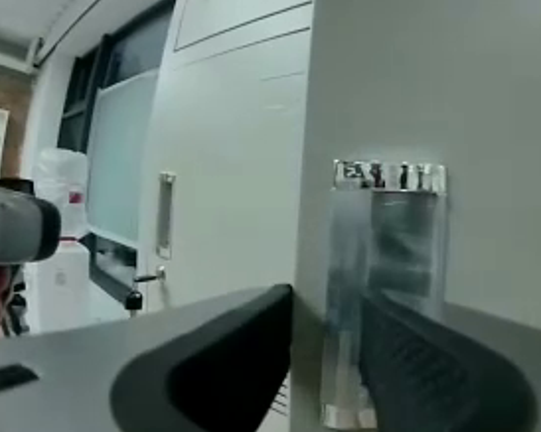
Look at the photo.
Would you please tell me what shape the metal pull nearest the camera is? It is a tall, upright rectangle.
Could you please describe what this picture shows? A gripper with two dark fingers is at a shiny recessed handle on a pale cabinet, with another cabinet door, a water dispenser and a window in the background.
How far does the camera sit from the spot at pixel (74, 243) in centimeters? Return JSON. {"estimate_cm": 153.8}
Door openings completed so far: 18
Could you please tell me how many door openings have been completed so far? 18 door openings
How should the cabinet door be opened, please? Hook the fingers into the recessed handle and pull gently, without forcing it.
